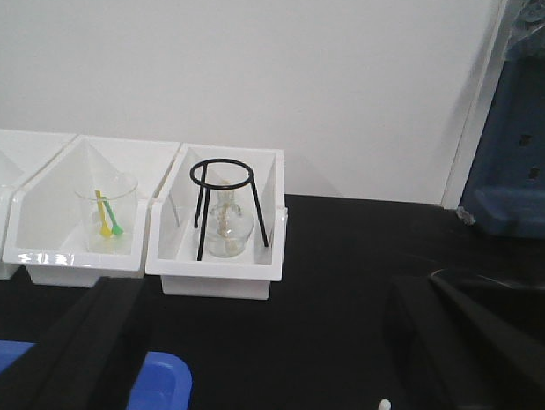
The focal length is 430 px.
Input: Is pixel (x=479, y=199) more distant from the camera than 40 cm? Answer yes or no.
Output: yes
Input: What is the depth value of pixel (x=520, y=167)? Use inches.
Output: 28 in
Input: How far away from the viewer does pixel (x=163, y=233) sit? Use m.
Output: 0.51 m
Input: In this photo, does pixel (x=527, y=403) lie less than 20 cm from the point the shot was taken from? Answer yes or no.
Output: yes
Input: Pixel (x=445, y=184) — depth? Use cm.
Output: 76 cm
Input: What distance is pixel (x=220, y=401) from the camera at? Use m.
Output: 0.43 m
